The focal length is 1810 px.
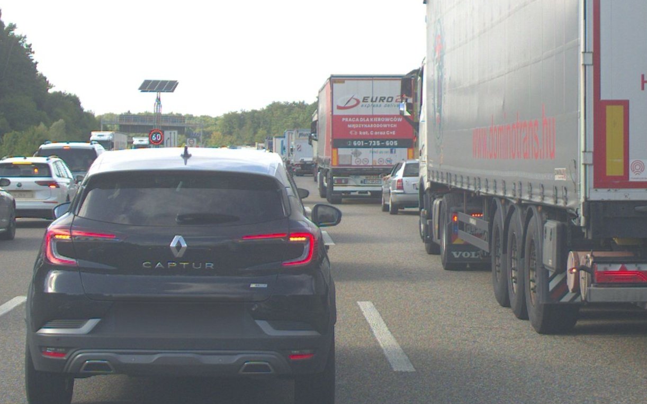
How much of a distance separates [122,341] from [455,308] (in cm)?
864

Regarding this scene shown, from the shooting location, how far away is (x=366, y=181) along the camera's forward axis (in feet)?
181

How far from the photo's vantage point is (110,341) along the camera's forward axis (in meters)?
9.90

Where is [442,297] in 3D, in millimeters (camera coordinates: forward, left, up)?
(19608, -1289, -1026)

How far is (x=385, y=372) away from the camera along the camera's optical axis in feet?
42.0

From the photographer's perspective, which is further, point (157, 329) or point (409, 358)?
point (409, 358)

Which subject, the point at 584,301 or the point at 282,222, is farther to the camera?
the point at 584,301

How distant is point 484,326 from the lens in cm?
1648

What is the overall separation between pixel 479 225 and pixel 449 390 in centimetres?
1149

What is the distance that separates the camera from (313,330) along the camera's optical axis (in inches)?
393

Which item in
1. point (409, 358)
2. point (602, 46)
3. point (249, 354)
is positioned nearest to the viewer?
point (249, 354)

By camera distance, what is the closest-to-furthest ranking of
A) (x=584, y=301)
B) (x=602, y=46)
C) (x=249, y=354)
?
(x=249, y=354)
(x=602, y=46)
(x=584, y=301)

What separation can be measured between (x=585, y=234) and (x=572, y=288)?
2.64 ft

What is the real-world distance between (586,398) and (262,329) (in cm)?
309

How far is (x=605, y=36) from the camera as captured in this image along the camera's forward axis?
12.5m

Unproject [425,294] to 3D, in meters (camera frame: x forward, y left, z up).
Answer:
(19.75, -1.12, -1.00)

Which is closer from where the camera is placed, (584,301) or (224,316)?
(224,316)

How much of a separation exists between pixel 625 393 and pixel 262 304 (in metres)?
3.36

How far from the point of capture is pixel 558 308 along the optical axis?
1512cm

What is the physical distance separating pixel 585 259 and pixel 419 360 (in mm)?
1709

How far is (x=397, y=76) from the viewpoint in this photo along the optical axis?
180 ft

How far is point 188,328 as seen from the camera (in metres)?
9.95

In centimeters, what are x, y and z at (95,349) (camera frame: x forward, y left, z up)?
(986, 124, -79)
